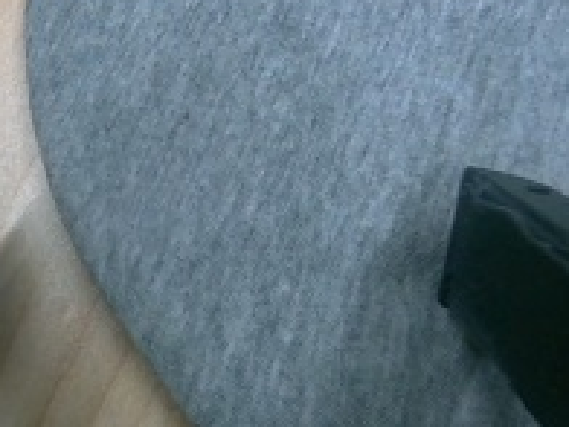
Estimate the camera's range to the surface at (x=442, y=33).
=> 11 centimeters, roughly.
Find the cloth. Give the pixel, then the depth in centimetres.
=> (x=431, y=45), 11 centimeters
